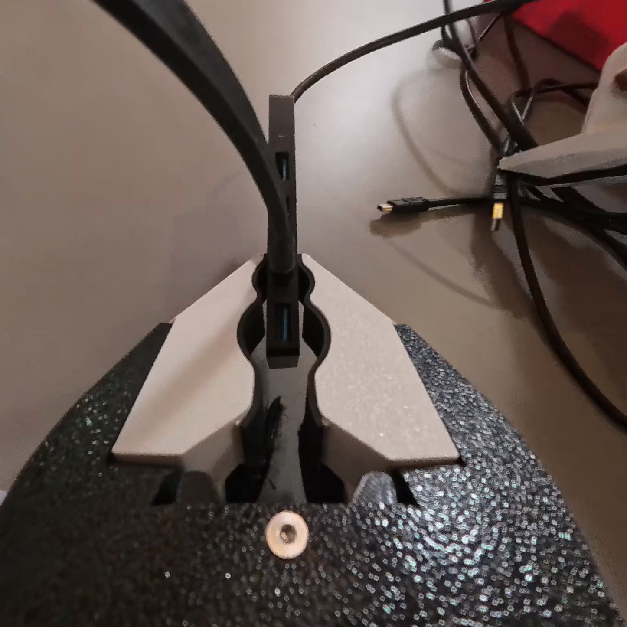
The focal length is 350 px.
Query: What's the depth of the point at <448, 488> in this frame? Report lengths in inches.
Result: Close to 2.5 in.
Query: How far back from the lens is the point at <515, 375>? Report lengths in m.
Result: Looks like 0.193 m.
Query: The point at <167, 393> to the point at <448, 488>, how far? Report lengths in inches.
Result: 2.2 in or so.
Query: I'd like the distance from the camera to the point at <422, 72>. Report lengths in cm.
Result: It's roughly 27.3 cm from the lens.
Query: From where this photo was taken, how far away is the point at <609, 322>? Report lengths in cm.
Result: Depth: 22.2 cm.
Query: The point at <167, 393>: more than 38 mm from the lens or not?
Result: yep
